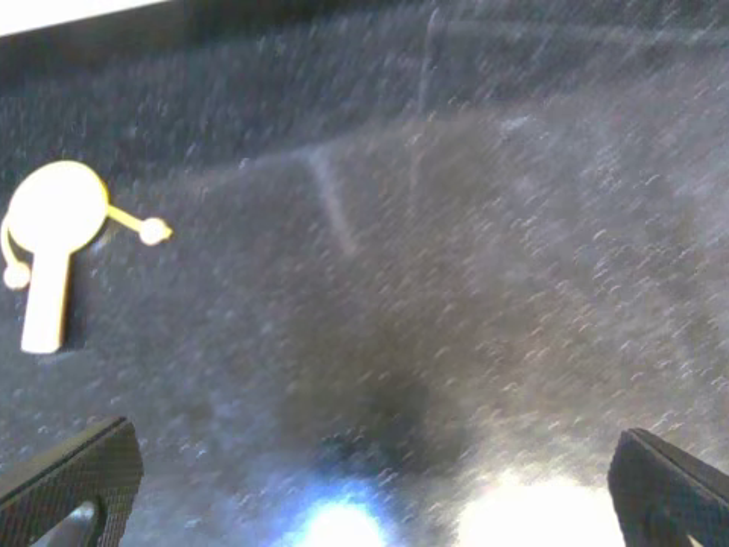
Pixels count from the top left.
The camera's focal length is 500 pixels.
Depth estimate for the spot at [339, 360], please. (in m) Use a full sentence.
Seen from the camera, the spot at [339, 360] lies at a depth of 0.246m.

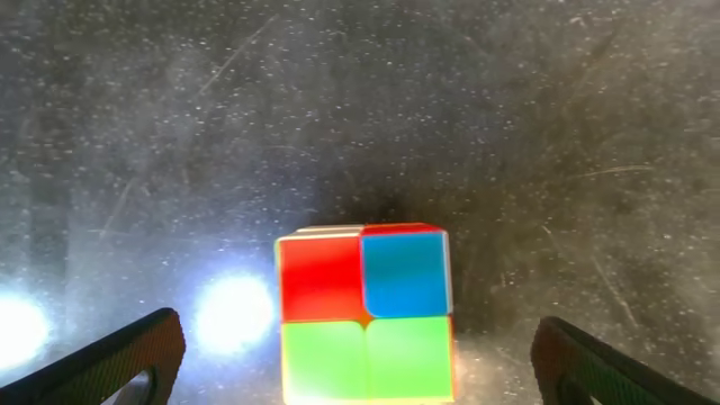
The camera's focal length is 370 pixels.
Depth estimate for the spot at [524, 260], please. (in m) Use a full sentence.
Seen from the camera, the spot at [524, 260] lies at a depth of 0.152m.

